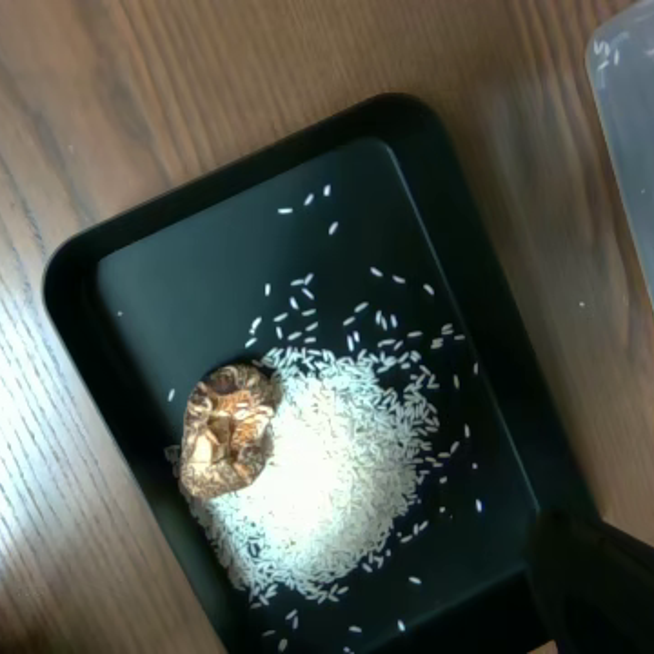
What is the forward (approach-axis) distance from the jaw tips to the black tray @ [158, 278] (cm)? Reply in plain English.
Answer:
Measured along the approach axis, the fingertips are short of the black tray @ [158, 278] by 19.5 cm.
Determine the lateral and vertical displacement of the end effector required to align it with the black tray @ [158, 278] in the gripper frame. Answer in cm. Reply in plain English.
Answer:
The alignment correction needed for the black tray @ [158, 278] in gripper coordinates is 4.3 cm left and 3.2 cm down.
